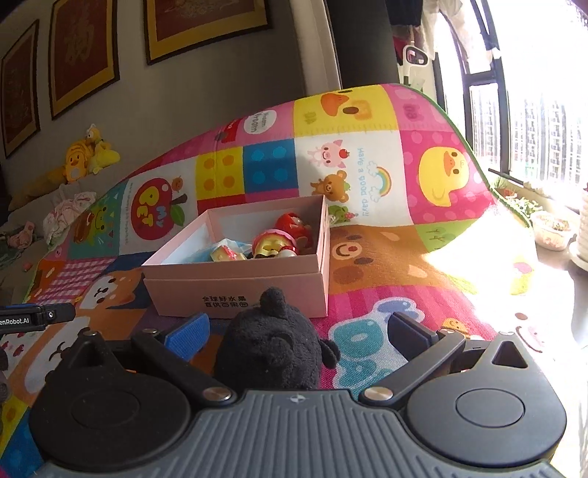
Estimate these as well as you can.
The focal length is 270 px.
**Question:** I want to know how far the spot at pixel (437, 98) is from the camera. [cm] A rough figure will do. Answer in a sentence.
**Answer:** The spot at pixel (437, 98) appears at a camera distance of 263 cm.

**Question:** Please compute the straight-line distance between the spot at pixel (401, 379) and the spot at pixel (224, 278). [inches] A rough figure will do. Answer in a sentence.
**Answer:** Taking depth into account, the spot at pixel (401, 379) and the spot at pixel (224, 278) are 8 in apart.

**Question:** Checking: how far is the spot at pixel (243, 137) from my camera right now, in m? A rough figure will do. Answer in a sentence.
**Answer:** Relative to the camera, the spot at pixel (243, 137) sits at a depth of 0.50 m.

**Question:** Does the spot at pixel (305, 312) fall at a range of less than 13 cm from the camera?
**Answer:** No

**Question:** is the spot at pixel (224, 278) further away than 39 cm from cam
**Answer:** No

